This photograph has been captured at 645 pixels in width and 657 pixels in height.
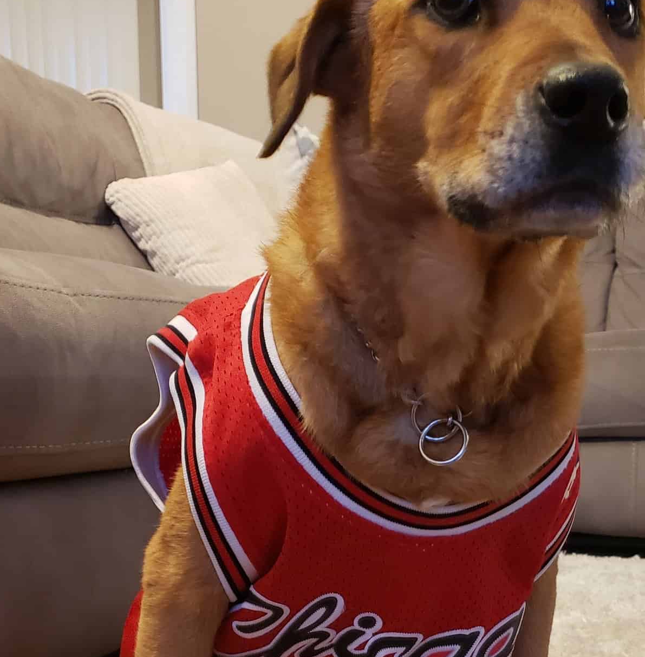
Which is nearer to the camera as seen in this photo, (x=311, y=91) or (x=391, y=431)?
(x=391, y=431)

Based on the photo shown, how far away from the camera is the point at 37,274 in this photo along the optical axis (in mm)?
1182

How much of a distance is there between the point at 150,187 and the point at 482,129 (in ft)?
4.74

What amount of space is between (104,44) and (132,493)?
4741 millimetres

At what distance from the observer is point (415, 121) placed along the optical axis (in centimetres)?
73

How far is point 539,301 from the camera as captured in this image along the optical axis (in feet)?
2.40

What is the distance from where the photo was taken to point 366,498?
0.65 meters

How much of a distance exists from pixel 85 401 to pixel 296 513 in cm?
58

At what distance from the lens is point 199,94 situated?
12.7 ft

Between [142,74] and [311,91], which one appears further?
[142,74]

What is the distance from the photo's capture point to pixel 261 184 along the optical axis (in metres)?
2.35

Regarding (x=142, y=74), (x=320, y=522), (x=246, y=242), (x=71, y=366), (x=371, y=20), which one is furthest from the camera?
(x=142, y=74)

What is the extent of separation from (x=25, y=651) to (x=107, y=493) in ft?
0.81

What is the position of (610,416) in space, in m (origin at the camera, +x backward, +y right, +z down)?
(-2.02, 0.67, 0.20)

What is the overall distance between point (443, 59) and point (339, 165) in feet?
0.39

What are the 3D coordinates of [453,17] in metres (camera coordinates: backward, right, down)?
(-0.74, 0.11, -0.25)

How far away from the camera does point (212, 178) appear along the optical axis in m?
2.10

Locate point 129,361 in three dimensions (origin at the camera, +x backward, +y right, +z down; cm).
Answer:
(-125, -26, 5)

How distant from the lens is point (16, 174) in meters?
1.85

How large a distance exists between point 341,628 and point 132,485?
27.6 inches

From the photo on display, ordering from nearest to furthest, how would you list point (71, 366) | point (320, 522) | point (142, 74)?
point (320, 522)
point (71, 366)
point (142, 74)

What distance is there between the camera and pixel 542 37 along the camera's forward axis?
67cm

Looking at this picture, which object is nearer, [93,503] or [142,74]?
[93,503]
